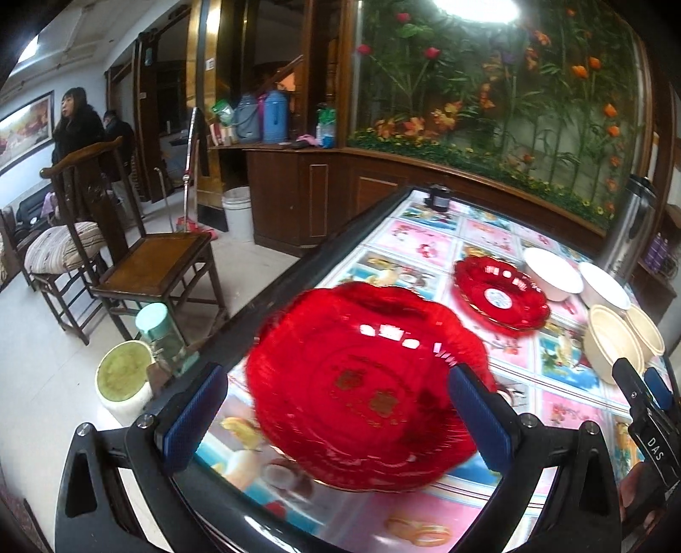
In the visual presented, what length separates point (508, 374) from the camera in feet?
0.76

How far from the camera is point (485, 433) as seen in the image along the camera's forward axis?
70 millimetres

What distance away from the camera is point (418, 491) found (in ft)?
0.48

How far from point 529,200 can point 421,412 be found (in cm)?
131.6

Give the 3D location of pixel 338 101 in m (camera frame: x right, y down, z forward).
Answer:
(0.007, -1.028, 1.172)

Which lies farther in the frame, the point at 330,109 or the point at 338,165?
the point at 338,165

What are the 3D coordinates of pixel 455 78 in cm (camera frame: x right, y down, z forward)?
(58.4, -104.0, 88.8)

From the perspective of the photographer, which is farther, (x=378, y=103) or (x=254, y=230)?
(x=254, y=230)

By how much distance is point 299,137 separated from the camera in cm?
136.1

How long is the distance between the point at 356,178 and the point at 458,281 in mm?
1244

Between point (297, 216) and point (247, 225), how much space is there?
1.588 ft

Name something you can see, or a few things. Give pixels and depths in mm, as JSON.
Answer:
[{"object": "stool", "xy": [124, 378], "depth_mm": 547}, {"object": "red scalloped plate", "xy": [362, 391], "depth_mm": 217}, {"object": "green-lidded bottle", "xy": [159, 335], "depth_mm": 345}]

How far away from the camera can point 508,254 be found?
1.461ft

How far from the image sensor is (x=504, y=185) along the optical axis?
1.06 meters

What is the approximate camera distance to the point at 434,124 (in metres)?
1.08

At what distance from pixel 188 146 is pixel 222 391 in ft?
7.02

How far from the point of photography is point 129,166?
5.959 ft

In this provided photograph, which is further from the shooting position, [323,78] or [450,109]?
[323,78]
